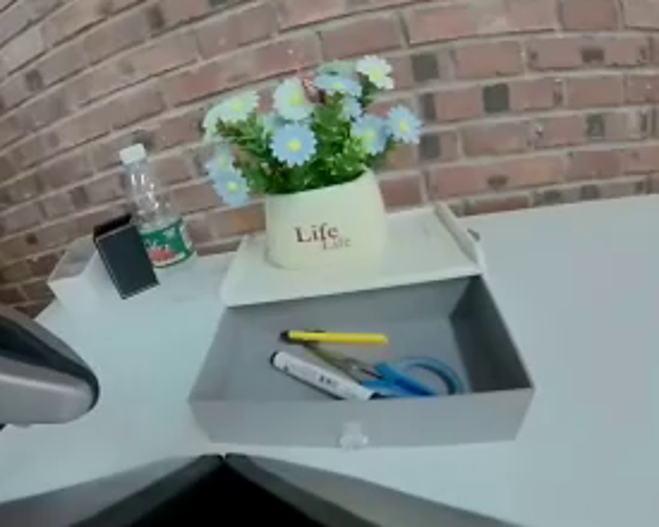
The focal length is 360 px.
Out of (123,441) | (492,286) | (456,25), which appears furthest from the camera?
(456,25)

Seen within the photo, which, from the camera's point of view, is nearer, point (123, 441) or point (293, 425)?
point (293, 425)

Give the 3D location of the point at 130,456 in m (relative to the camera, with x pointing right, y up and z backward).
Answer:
(-0.169, -0.174, -0.262)

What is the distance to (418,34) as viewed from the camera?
1.611 feet

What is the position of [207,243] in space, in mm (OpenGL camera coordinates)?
(-222, 40, -639)

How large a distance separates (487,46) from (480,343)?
0.43 meters

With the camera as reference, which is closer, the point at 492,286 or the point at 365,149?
the point at 365,149

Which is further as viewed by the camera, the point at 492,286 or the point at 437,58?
the point at 437,58

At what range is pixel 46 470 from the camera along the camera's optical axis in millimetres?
242

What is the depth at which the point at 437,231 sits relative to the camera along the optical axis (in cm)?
39.5

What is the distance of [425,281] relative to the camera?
0.33 m

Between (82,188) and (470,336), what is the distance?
67.6 cm

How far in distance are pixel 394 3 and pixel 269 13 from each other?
0.18 m

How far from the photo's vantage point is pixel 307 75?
514 mm

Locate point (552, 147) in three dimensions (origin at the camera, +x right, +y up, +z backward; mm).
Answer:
(368, 187, -567)

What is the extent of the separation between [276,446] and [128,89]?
0.57 m

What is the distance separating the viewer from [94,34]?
45.4cm

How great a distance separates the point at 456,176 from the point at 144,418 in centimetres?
56.0

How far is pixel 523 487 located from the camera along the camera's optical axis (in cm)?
21.4

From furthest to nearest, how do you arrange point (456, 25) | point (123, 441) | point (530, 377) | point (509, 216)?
point (509, 216) → point (456, 25) → point (123, 441) → point (530, 377)

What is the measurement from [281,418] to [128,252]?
41.5 centimetres

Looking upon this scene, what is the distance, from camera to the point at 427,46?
50.0 cm

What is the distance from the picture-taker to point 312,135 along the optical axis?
288 millimetres
